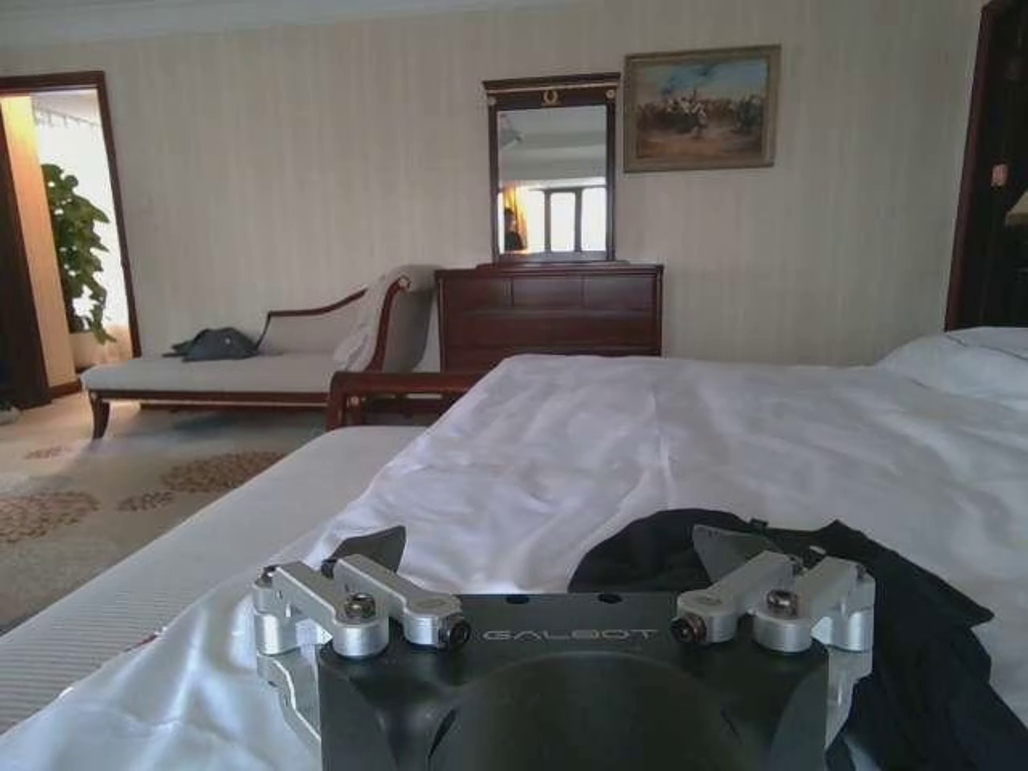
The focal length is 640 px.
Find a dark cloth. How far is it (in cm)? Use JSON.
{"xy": [926, 710], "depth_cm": 33.6}
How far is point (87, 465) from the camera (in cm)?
290.9
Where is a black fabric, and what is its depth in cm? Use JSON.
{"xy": [222, 344], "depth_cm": 358.1}
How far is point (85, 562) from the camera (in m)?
1.942
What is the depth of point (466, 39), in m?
3.397
